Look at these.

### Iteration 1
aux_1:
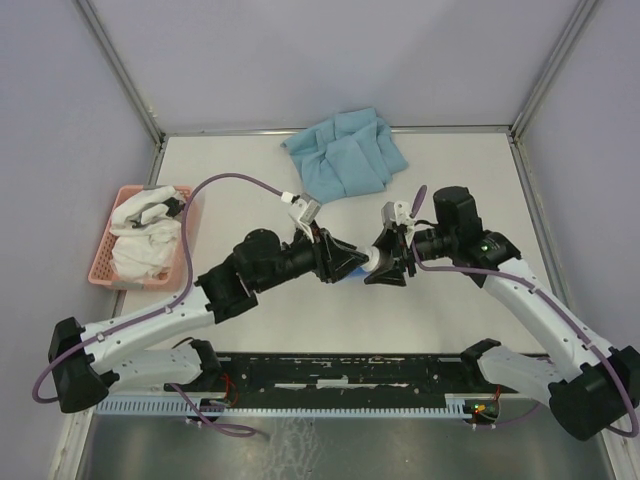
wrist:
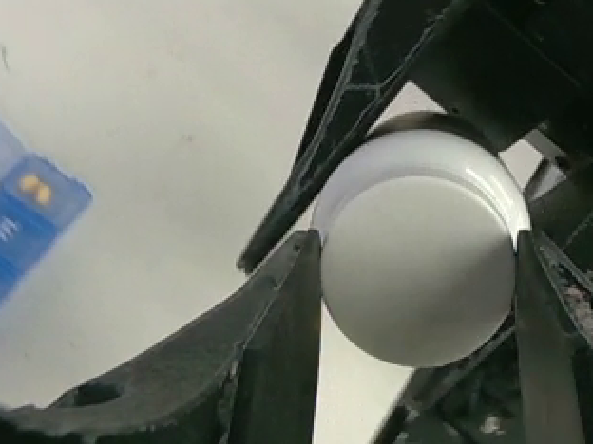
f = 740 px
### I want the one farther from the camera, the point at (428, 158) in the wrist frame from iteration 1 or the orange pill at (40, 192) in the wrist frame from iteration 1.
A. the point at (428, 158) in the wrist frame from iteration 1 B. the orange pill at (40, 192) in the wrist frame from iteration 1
B


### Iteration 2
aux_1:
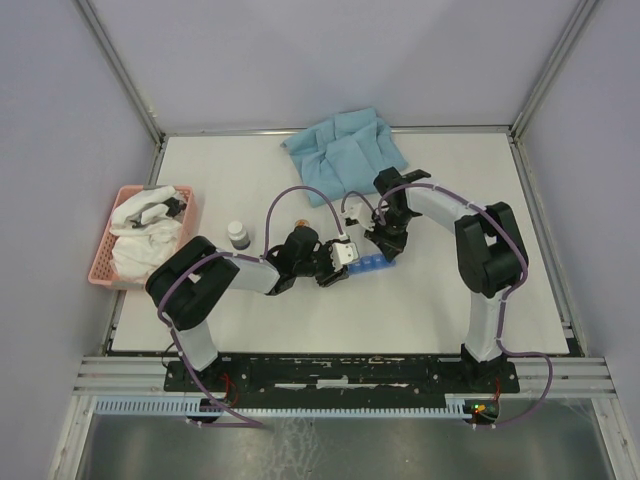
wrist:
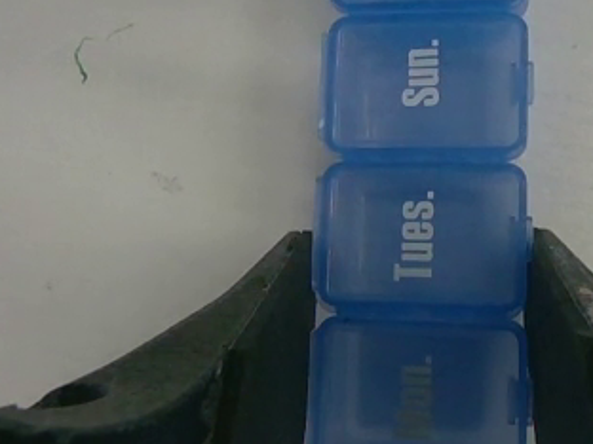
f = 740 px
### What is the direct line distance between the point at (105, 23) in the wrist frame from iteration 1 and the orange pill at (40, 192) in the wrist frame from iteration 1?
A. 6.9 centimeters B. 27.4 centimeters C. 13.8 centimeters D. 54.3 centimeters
C

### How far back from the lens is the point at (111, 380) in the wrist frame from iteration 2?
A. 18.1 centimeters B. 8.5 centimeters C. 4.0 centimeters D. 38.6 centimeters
B

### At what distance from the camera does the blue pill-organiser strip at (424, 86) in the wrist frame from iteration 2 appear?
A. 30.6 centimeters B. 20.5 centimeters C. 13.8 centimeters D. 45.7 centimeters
C

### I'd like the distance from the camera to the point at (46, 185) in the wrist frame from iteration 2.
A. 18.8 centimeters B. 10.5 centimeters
A

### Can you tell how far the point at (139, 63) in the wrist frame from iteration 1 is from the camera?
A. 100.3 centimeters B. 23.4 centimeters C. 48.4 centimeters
C

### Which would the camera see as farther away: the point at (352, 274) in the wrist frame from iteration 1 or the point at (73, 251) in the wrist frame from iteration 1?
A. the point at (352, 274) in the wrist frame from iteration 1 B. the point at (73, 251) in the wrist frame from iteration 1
B

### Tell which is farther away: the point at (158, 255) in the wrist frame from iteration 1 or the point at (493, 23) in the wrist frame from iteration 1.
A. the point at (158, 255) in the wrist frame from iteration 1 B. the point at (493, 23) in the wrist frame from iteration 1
A

